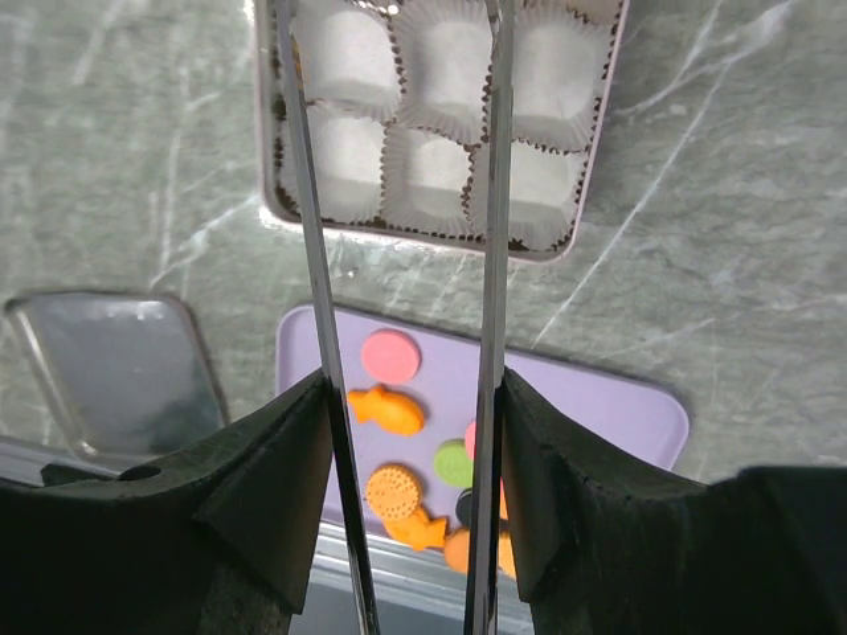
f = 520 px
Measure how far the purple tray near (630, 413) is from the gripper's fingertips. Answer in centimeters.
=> 27.4 centimeters
